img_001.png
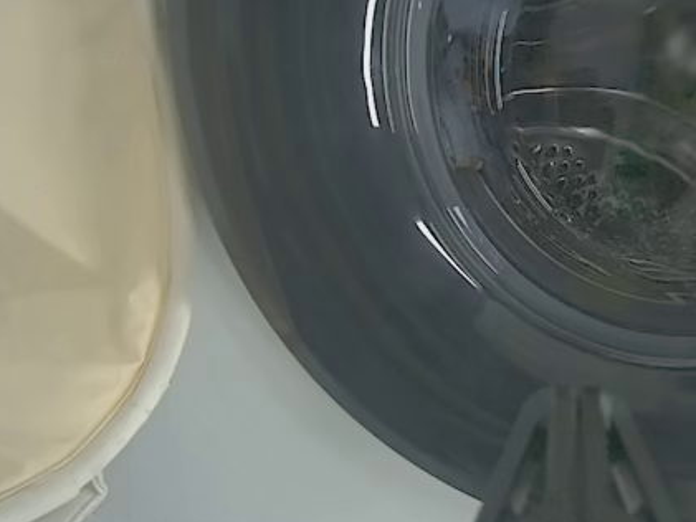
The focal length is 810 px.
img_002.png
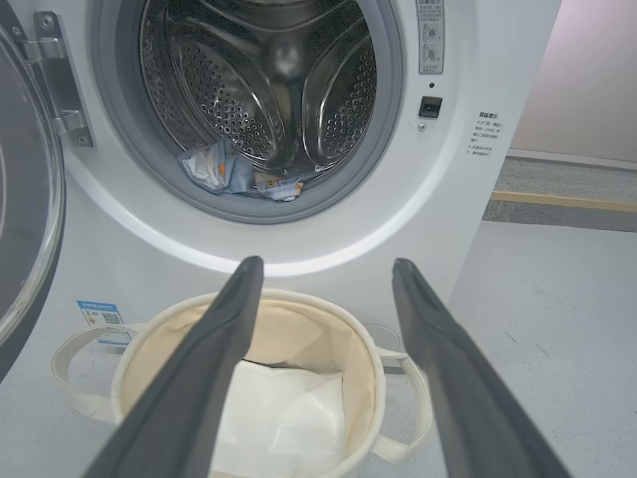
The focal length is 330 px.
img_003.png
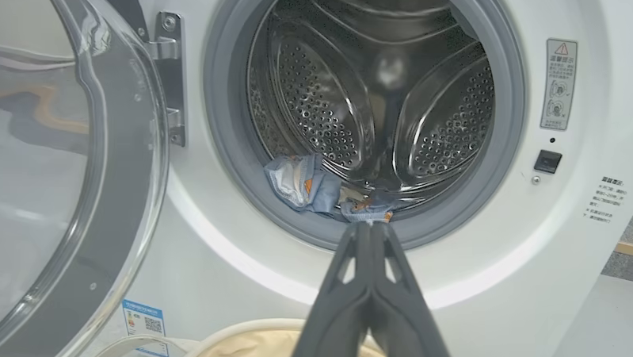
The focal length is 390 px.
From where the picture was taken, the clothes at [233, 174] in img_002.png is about 0.472 meters away.
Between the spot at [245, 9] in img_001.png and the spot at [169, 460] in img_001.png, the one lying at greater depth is the spot at [169, 460] in img_001.png.
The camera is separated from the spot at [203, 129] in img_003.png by 0.461 meters.
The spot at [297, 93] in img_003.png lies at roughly 0.785 meters from the camera.
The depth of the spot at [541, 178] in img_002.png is 1.160 meters.
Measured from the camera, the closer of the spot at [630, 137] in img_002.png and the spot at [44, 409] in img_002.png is the spot at [44, 409] in img_002.png.
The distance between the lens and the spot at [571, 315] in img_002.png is 0.772 meters.
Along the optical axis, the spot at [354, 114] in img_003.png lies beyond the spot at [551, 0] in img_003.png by 0.475 meters.
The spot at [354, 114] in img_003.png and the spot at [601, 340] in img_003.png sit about 0.761 meters from each other.
